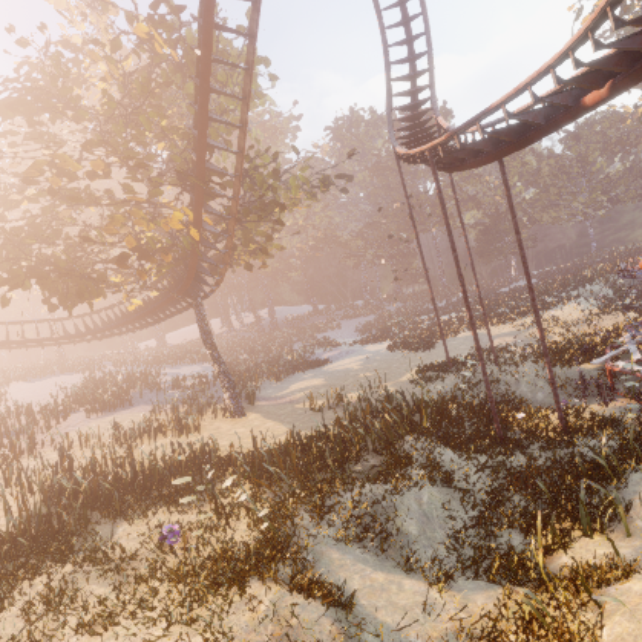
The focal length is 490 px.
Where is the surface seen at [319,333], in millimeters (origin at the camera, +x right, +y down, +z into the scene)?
(-121, 1728, 65313)

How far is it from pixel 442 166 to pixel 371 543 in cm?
1249

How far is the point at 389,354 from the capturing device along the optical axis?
111 feet

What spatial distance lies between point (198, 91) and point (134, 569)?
15225 millimetres

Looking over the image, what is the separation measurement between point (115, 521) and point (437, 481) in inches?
363

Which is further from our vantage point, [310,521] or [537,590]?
[310,521]

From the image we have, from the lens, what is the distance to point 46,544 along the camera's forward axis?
41.0 feet

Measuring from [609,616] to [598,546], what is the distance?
8.83 feet

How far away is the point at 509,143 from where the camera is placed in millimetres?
12969

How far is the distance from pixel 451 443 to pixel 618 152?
65747mm

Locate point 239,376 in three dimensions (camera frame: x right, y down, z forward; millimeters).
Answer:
(-5593, 3878, 34003)

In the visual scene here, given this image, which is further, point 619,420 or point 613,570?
point 619,420

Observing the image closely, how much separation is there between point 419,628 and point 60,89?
70.6 ft

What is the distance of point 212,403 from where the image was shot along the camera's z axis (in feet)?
85.7

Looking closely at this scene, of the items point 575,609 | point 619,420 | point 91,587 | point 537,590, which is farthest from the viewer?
point 619,420

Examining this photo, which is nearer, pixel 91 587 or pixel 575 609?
pixel 575 609

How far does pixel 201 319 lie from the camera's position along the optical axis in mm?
24827

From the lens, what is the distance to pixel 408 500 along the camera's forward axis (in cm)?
1172

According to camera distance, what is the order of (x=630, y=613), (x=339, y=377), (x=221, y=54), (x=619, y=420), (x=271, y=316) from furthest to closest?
1. (x=271, y=316)
2. (x=339, y=377)
3. (x=221, y=54)
4. (x=619, y=420)
5. (x=630, y=613)

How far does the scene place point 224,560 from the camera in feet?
35.1

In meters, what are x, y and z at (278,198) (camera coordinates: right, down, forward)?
(-1.92, -5.54, 22.63)

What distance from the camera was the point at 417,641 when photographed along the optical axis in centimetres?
814

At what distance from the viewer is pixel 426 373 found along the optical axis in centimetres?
2517
